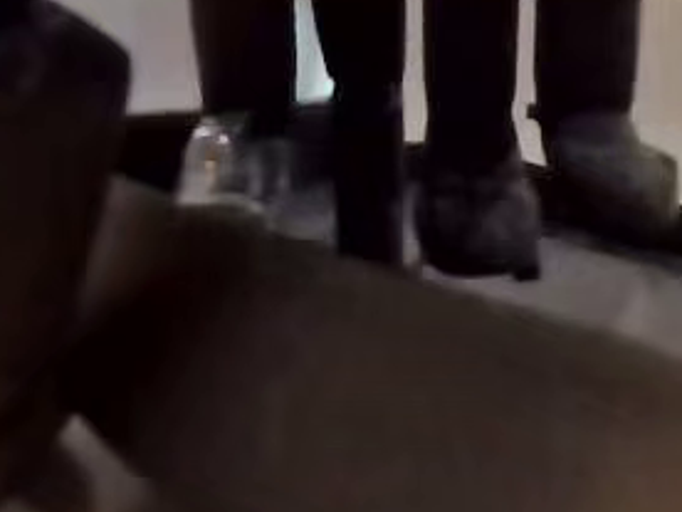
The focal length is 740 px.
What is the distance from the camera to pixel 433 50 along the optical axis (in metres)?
0.111

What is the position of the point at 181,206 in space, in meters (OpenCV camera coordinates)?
(-0.020, -0.006, 0.092)

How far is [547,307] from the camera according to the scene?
0.133m

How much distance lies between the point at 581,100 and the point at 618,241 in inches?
1.35

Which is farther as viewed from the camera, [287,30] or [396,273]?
[287,30]

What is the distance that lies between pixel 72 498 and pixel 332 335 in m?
0.048

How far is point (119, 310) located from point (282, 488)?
0.088ft

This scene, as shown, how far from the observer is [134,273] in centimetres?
8.9

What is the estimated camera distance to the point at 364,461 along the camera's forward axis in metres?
0.087

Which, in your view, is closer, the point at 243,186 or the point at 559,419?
the point at 559,419

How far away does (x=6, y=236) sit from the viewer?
0.222 feet

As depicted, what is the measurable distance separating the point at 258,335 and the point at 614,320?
0.075 meters

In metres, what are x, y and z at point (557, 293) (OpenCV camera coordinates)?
(0.038, 0.006, 0.136)

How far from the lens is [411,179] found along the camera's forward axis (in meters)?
0.125

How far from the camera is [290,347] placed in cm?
8.6

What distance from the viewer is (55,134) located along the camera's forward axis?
0.068 m

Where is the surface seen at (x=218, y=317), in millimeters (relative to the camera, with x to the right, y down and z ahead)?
(-14, 7, 87)

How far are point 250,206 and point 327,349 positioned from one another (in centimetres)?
4.4

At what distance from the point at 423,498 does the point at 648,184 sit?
7.8cm

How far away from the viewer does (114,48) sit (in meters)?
0.072
